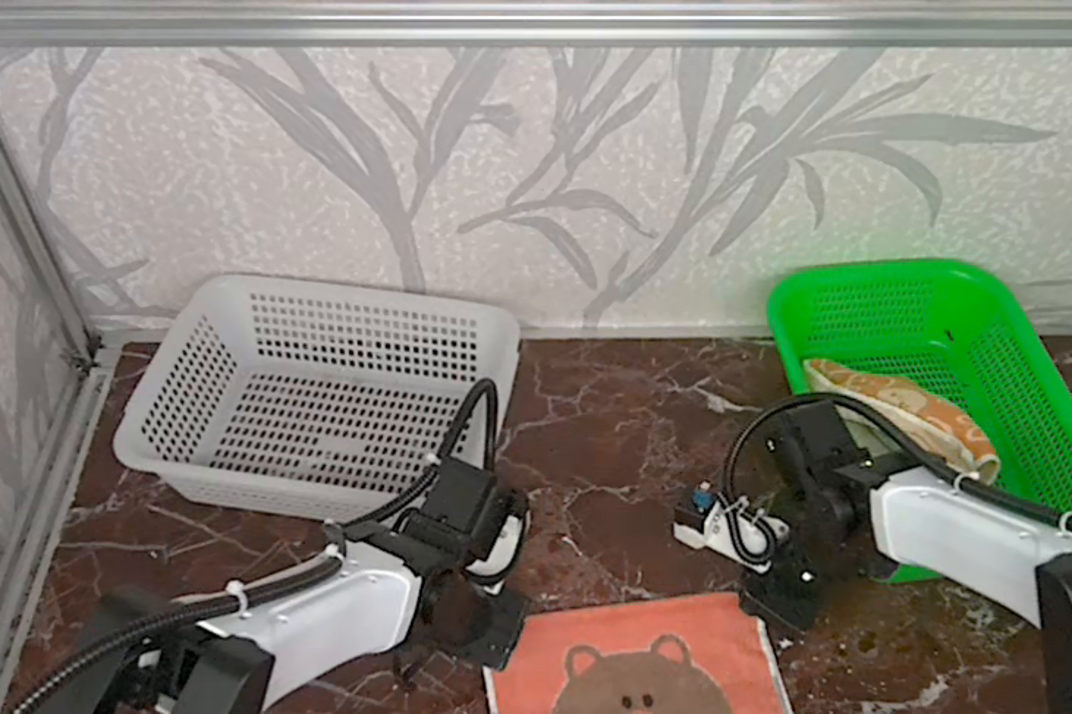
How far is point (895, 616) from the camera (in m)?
1.011
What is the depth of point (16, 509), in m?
1.148
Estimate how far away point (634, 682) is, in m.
0.964
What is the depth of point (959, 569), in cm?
67.3
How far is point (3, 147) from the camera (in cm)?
105.7
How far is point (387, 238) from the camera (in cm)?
118.3
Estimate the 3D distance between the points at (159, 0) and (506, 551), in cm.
58.9
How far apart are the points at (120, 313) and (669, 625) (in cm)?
73.7
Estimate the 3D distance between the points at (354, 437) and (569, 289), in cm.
30.1
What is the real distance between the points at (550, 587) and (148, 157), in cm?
59.4
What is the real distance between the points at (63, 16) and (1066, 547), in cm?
91.4
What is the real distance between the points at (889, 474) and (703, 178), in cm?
49.3
